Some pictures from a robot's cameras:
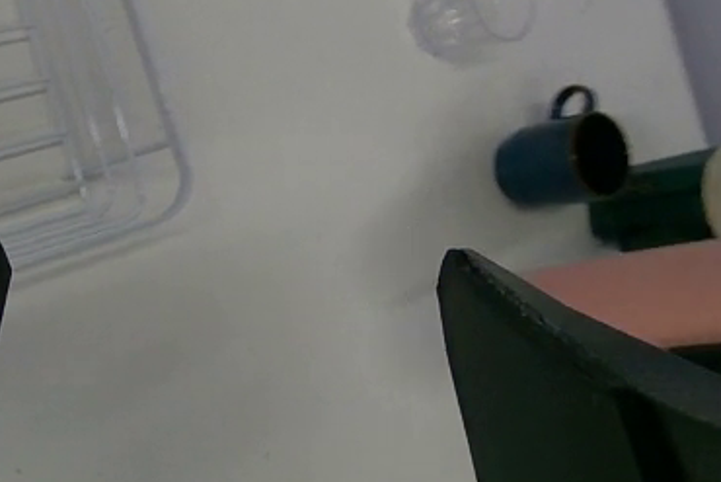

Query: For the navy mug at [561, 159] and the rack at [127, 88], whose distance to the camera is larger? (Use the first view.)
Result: The navy mug
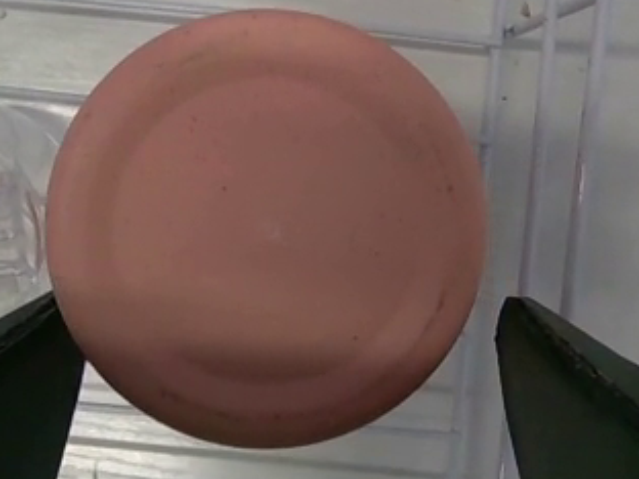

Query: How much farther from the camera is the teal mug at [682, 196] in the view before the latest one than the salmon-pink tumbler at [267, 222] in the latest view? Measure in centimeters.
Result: 44.8 cm
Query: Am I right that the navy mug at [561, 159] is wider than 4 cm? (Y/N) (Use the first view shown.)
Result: Y
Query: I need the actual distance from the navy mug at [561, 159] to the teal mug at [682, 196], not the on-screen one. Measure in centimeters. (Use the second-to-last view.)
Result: 10.7 cm
